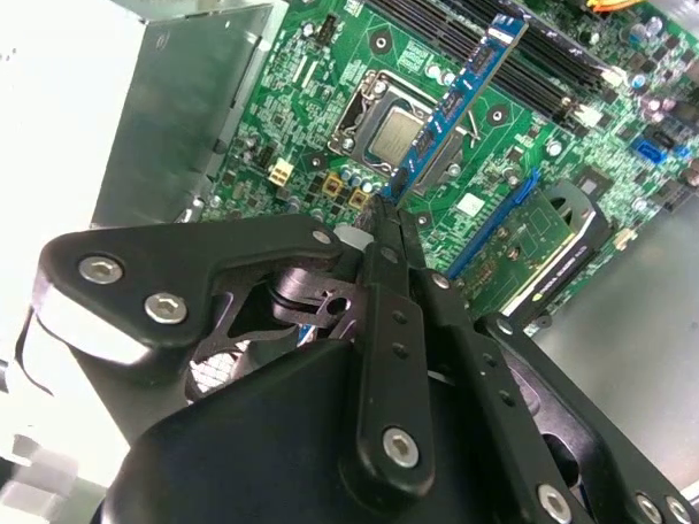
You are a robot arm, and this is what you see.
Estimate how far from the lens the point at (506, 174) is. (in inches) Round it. 11 in
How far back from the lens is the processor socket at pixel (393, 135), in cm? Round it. 26 cm
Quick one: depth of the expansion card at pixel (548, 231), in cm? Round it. 22 cm
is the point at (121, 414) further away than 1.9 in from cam Yes
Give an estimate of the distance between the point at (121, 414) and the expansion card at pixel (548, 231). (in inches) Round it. 8 in
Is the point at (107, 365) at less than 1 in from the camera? No
